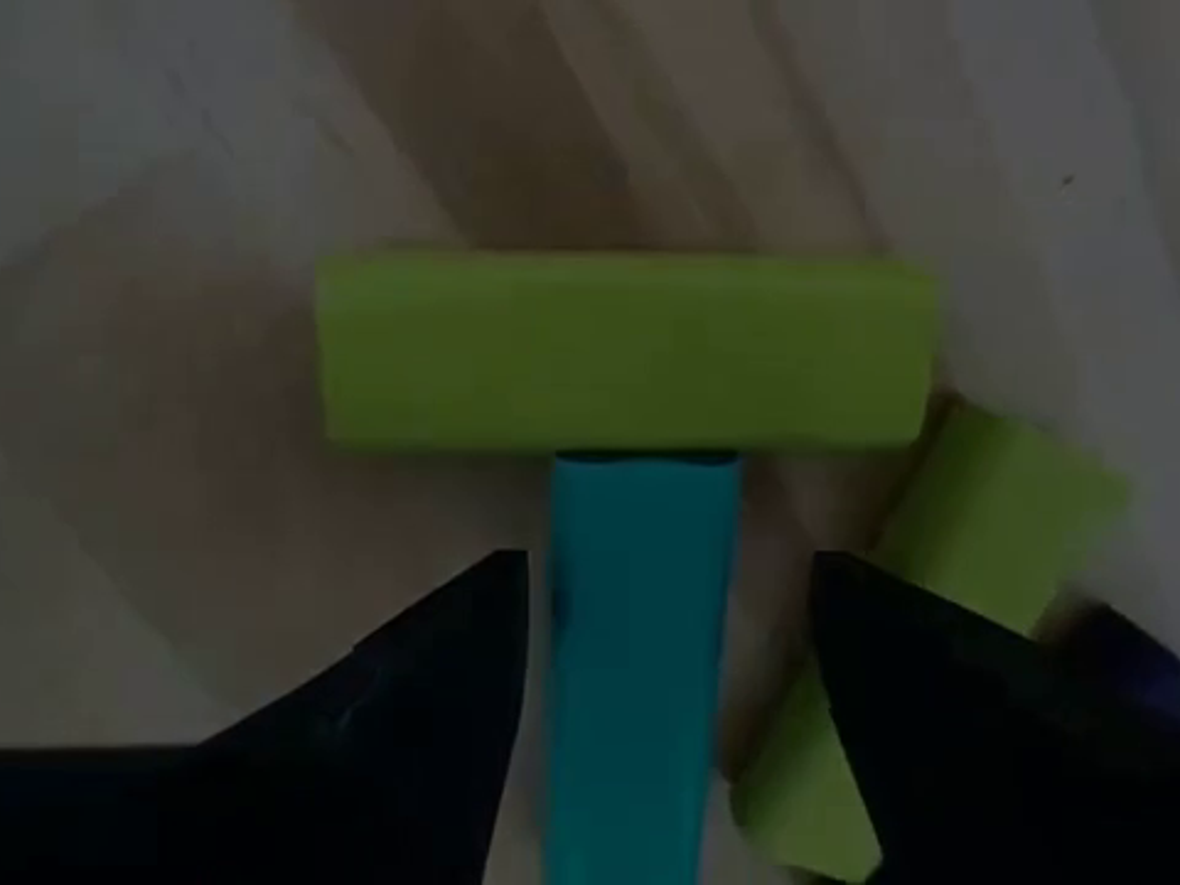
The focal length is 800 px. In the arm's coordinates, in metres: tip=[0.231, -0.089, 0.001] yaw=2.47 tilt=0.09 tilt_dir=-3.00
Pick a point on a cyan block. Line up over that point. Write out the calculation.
Cyan block: at (642, 645)
Spot straight below the gripper: (671, 584)
Error right in the image: about -0.004 m
Error up in the image: about -0.007 m
Image right, in the arm's axes = (cos(yaw), sin(yaw)) = (cos(2.47), sin(2.47)) = (-0.783, 0.622)
Image up, in the arm's axes = (-sin(yaw), cos(yaw)) = (-0.622, -0.783)
Move = error right * image right + error up * image up = -0.004 * (-0.783, 0.622) + (-0.007) * (-0.622, -0.783) = (0.007, 0.003) m
New position = tip + move = (0.231, -0.089) + (0.007, 0.003) = (0.238, -0.086) m
Length of the move = sqrt(0.007^2 + 0.003^2) = 0.008 m
Lined up before moving (within 0.02 m)? 0.008 < 0.02, so yes
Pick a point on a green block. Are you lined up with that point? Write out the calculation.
Green block: at (628, 352)
Spot straight below the gripper: (671, 584)
Error right in the image: about -0.007 m
Error up in the image: about 0.033 m
Image right, in the arm's axes = (cos(yaw), sin(yaw)) = (cos(2.47), sin(2.47)) = (-0.783, 0.622)
Image up, in the arm's axes = (-sin(yaw), cos(yaw)) = (-0.622, -0.783)
Move = error right * image right + error up * image up = -0.007 * (-0.783, 0.622) + 0.033 * (-0.622, -0.783) = (-0.015, -0.030) m
New position = tip + move = (0.231, -0.089) + (-0.015, -0.030) = (0.216, -0.119) m
Length of the move = sqrt((-0.015)^2 + (-0.030)^2) = 0.034 m
Lined up (within 0.02 m)? 0.034 >= 0.02, so no
